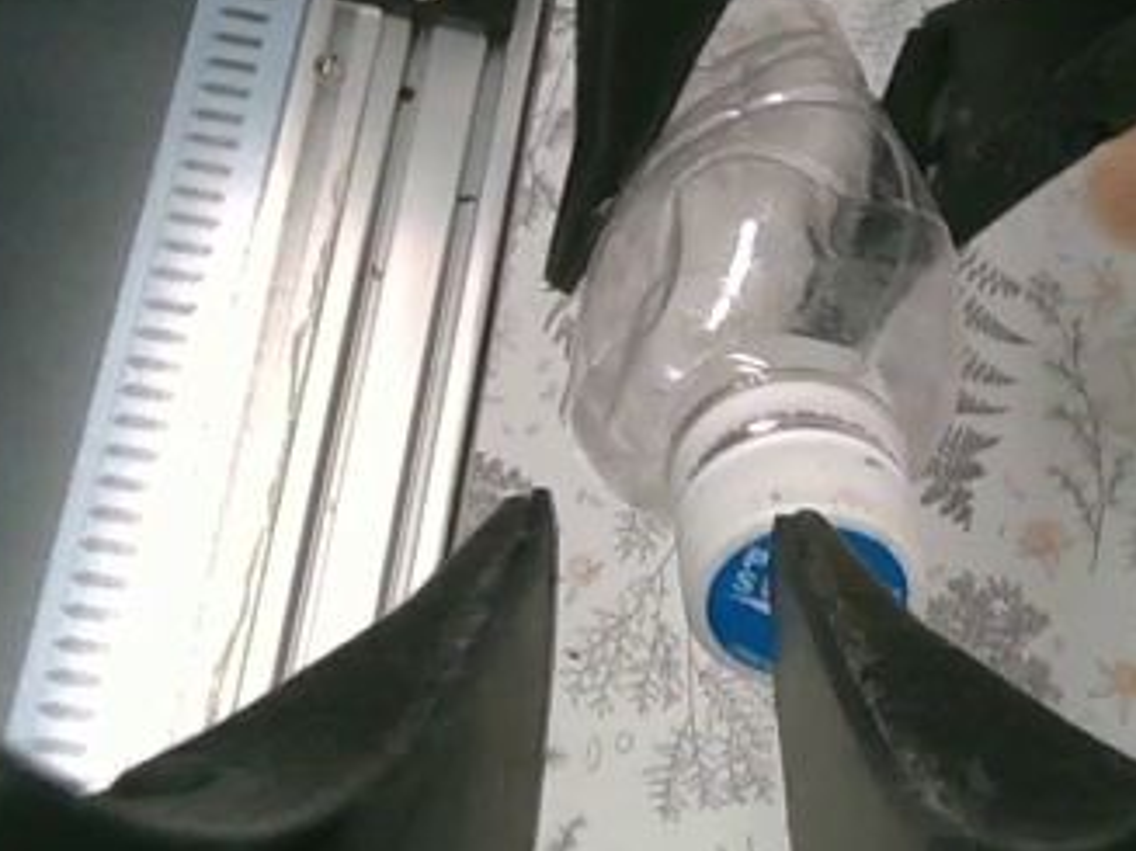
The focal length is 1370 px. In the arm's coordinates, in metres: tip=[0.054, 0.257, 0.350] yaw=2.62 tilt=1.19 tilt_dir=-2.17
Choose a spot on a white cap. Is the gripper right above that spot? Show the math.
White cap: pixel (783, 449)
Spot straight below the gripper: (480, 721)
Error right in the image ≈ 0.016 m
Error up in the image ≈ 0.013 m
Image right, in the arm's axes = (cos(yaw), sin(yaw)) = (cos(2.62), sin(2.62)) = (-0.867, 0.498)
Image up, in the arm's axes = (-sin(yaw), cos(yaw)) = (-0.498, -0.867)
Move = error right * image right + error up * image up = 0.016 * (-0.867, 0.498) + 0.013 * (-0.498, -0.867) = (-0.020, -0.003) m
Goal = tip + move = (0.054, 0.257) + (-0.020, -0.003) = (0.034, 0.254) m
Length of the move = sqrt((-0.020)^2 + (-0.003)^2) = 0.02022 m
Lined up (within 0.02 m)? 0.02022 >= 0.02, so no
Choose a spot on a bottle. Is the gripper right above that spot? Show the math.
Bottle: pixel (766, 331)
Spot straight below the gripper: (480, 721)
Error right in the image ≈ 0.018 m
Error up in the image ≈ 0.033 m
Image right, in the arm's axes = (cos(yaw), sin(yaw)) = (cos(2.62), sin(2.62)) = (-0.867, 0.498)
Image up, in the arm's axes = (-sin(yaw), cos(yaw)) = (-0.498, -0.867)
Move = error right * image right + error up * image up = 0.018 * (-0.867, 0.498) + 0.033 * (-0.498, -0.867) = (-0.032, -0.020) m
Goal = tip + move = (0.054, 0.257) + (-0.032, -0.020) = (0.022, 0.237) m
Length of the move = sqrt((-0.032)^2 + (-0.020)^2) = 0.038 m
Lined up (within 0.02 m)? 0.038 >= 0.02, so no
